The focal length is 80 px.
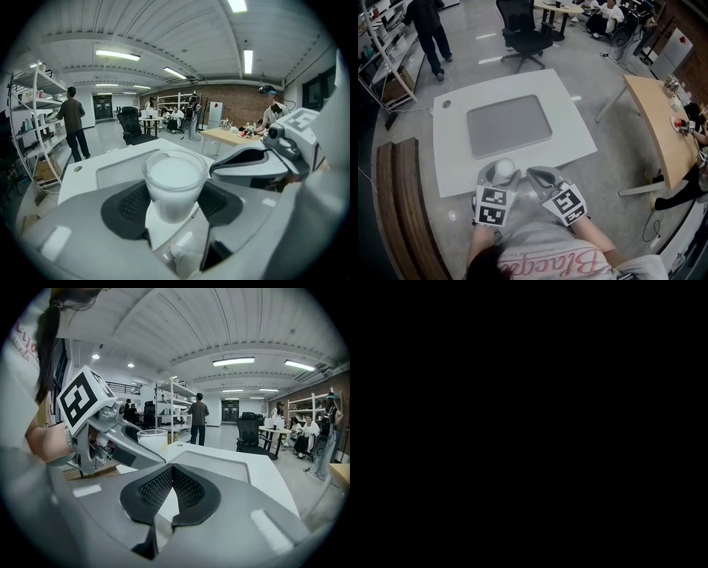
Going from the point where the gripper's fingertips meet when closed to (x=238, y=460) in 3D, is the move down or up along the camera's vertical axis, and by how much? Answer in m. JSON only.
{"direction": "down", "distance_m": 0.138}

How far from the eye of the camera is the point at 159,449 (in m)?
0.14

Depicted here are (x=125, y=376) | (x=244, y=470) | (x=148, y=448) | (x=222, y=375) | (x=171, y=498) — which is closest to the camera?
(x=148, y=448)

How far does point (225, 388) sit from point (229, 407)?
1.61 meters

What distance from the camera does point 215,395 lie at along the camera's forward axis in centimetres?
538.2

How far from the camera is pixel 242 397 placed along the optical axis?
4750 millimetres

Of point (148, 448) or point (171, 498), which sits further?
point (171, 498)

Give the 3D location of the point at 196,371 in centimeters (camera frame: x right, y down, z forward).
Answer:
(85.6, -221.8, 290.6)

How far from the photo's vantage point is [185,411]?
273.8 cm

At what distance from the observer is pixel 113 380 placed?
199.82 inches

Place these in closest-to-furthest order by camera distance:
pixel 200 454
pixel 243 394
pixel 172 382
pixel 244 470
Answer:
pixel 244 470 → pixel 200 454 → pixel 172 382 → pixel 243 394

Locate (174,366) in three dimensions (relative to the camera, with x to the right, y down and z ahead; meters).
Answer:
(-0.036, -1.990, 2.383)

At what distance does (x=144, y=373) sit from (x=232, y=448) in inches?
303.55

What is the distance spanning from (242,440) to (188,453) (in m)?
1.08

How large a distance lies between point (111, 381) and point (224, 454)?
7812 millimetres

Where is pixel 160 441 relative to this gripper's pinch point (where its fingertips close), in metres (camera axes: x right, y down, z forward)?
(-0.019, -0.026, 0.034)

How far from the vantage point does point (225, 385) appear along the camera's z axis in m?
4.01

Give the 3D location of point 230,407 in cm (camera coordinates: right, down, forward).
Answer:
(406.5, -138.4, 542.6)

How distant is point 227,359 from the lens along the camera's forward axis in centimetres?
150.5

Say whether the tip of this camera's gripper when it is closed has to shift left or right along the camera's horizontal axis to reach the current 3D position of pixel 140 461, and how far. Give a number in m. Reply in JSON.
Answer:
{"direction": "left", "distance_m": 0.047}

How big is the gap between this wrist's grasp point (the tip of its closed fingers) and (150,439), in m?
0.05

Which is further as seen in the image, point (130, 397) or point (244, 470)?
point (130, 397)

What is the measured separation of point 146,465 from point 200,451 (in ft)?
1.58

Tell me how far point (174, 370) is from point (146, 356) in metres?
1.10

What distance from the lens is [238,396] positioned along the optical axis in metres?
4.86

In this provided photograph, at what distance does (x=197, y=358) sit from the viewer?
5.865ft

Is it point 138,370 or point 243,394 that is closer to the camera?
point 243,394
